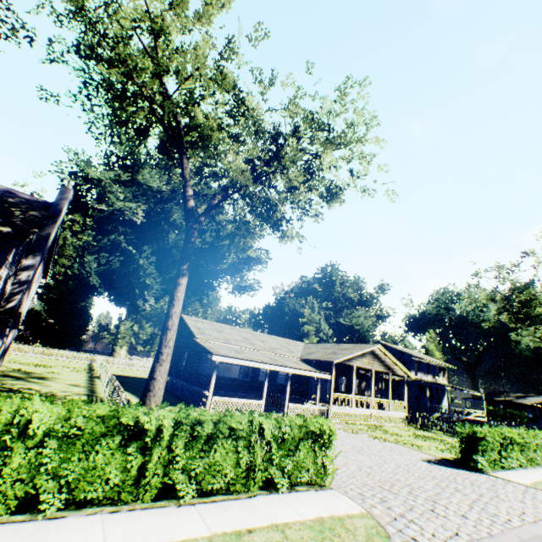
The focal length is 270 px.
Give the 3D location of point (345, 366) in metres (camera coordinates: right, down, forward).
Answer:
(7.52, 9.67, 27.52)

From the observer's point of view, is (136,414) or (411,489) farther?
(411,489)

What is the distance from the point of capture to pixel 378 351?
2588 cm

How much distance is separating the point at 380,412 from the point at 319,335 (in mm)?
31569

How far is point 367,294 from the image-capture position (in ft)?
207

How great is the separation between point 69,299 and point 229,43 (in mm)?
55705

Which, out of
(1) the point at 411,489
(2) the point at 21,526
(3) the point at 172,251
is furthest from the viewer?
(3) the point at 172,251

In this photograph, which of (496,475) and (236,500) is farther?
(496,475)

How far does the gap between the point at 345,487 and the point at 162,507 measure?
5.70 meters

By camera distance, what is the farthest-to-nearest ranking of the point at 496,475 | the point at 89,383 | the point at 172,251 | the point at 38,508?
1. the point at 172,251
2. the point at 89,383
3. the point at 496,475
4. the point at 38,508

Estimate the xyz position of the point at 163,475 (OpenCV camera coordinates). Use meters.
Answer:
(-2.41, 4.60, 6.09)

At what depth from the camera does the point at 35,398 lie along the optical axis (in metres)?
5.16

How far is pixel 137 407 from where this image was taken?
6.54 m

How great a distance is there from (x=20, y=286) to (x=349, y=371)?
29.1 m

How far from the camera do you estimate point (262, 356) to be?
849 inches

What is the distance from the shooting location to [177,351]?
85.0 feet

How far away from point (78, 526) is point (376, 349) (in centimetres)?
2516

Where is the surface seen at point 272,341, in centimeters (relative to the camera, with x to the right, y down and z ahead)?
(13, 734, 2814)

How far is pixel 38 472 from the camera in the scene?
4.90 metres

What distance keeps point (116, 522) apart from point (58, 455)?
5.43ft

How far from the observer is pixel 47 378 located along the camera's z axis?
2005 cm

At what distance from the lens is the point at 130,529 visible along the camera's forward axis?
4.75 m

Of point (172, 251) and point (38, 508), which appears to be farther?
point (172, 251)
